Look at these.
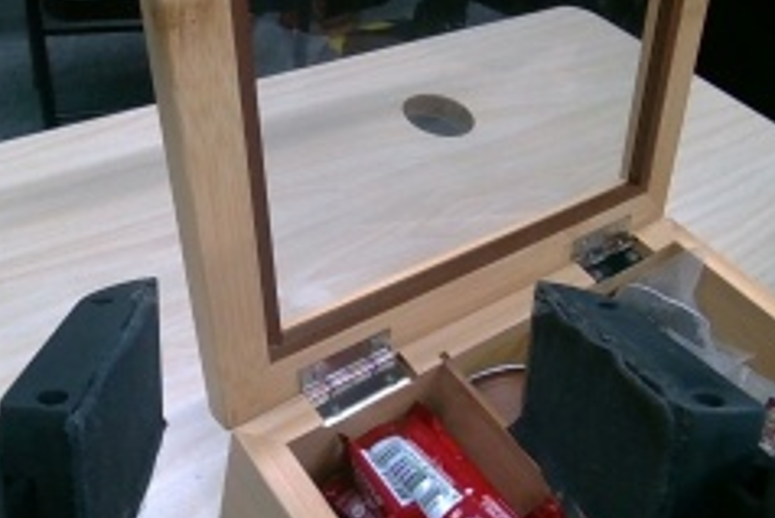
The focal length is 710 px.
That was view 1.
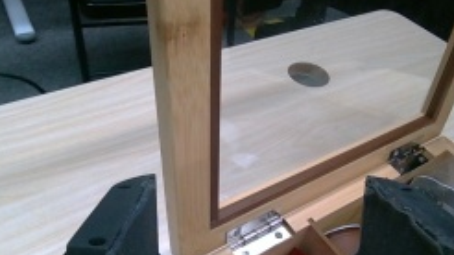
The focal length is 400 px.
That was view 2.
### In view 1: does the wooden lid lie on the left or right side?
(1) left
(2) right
1

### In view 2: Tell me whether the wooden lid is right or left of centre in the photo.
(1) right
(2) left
1

